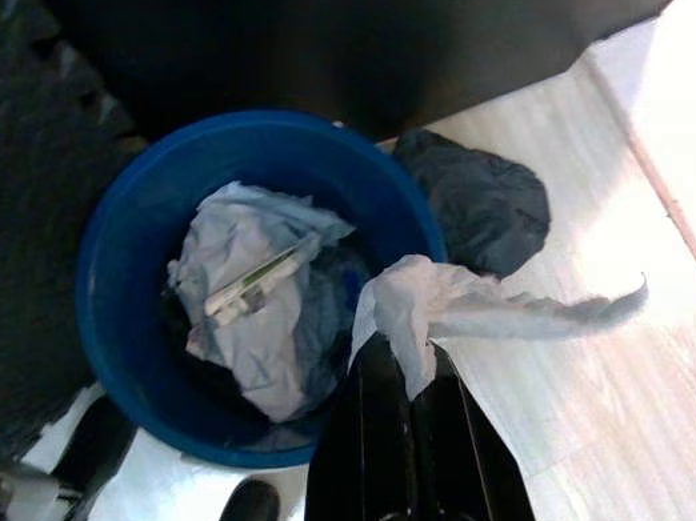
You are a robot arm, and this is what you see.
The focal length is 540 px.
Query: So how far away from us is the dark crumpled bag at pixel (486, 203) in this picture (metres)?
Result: 0.737
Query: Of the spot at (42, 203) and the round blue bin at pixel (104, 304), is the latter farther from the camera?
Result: yes
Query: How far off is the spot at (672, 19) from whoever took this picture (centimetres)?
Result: 93.0
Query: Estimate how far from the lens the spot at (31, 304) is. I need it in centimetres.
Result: 48.3
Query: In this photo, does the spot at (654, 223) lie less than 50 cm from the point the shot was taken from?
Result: no
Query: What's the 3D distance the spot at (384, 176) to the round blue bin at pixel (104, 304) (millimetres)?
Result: 292
